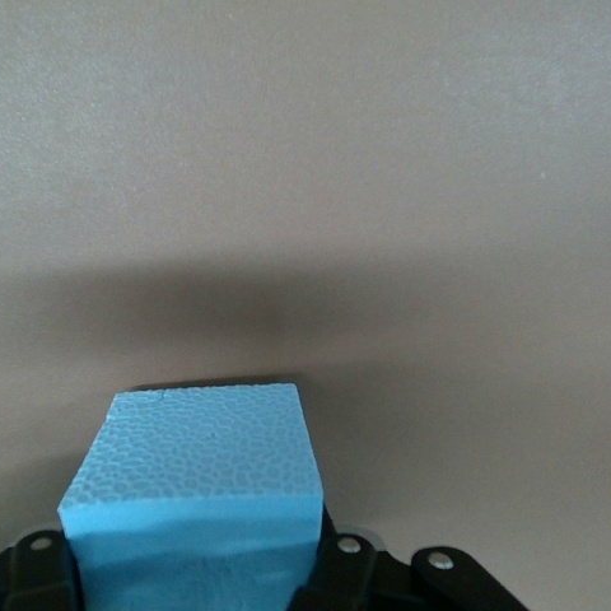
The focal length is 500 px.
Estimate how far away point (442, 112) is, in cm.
16.4
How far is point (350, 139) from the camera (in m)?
0.162
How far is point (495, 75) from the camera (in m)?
0.163
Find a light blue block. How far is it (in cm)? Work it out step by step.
Location: (191, 509)
Opposite edges: (64, 497), (322, 497)
Apparent span = 322 - 64 = 258 px
Actual span ≈ 6.0 cm
Distance = focal length · actual span / apparent span = 500 · 6.0 / 258 = 11.6 cm
